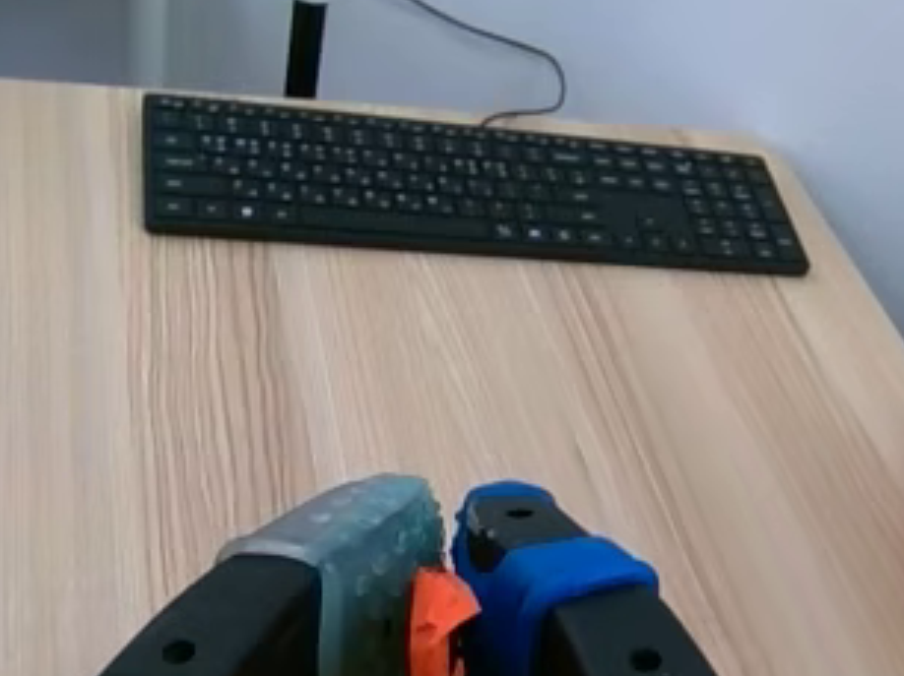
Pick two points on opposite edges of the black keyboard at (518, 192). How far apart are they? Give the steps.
Real size ≈ 41.0 cm
Edges: (145, 162), (786, 215)
Size in the image = sqrt((786 - 145)^2 + (215 - 162)^2) = 643 px
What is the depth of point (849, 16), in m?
0.776
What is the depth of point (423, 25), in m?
0.943
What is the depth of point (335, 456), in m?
0.562
